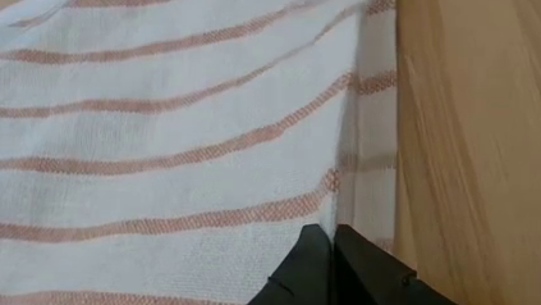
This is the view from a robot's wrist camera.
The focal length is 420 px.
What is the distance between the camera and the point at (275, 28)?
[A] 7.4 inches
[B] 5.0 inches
A
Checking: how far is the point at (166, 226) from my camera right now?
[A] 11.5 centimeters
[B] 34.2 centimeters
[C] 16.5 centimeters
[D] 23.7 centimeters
C
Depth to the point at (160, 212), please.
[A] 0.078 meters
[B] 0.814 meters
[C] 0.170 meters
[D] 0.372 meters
C
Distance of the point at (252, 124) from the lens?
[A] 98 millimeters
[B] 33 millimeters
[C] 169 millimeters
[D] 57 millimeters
C
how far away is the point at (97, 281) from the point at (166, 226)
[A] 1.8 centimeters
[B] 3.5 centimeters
B
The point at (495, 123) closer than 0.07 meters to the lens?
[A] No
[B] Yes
A
